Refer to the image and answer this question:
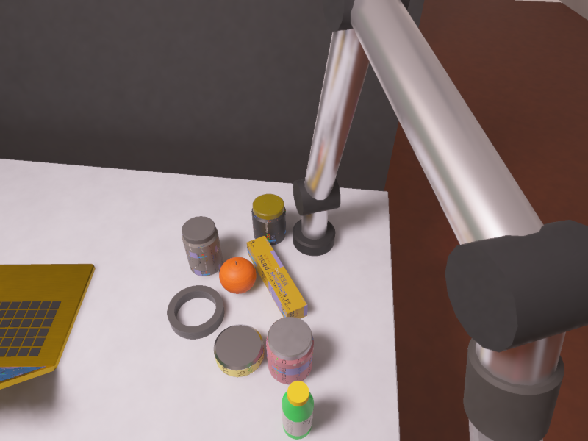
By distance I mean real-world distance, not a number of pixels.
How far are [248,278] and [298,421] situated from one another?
283 mm

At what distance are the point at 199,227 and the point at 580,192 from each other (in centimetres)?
231.8

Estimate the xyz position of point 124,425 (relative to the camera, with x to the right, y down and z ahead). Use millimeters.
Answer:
(-265, 320, 666)

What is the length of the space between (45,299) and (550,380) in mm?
833

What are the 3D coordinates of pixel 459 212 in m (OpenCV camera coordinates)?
(0.117, -0.005, 0.302)

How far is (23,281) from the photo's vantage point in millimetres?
841

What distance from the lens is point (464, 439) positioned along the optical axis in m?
1.444

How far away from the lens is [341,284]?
2.808 ft

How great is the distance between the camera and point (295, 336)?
66.3 cm

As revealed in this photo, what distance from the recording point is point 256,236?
0.916 m

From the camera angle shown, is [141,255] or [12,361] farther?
[141,255]

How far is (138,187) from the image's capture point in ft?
3.458

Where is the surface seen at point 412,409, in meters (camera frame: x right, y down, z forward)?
(0.422, 0.671, 1.514)

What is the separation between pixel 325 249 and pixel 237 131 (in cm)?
43.5

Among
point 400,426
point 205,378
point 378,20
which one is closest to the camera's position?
point 378,20

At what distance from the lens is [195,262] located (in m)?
0.829

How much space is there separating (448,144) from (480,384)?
180 mm

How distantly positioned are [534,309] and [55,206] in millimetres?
1039

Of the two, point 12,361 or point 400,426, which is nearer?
point 12,361

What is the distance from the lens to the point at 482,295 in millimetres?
267

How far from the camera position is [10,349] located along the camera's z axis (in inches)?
29.10

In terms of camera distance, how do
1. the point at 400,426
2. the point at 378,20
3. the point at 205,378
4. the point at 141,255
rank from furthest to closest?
1. the point at 400,426
2. the point at 141,255
3. the point at 205,378
4. the point at 378,20
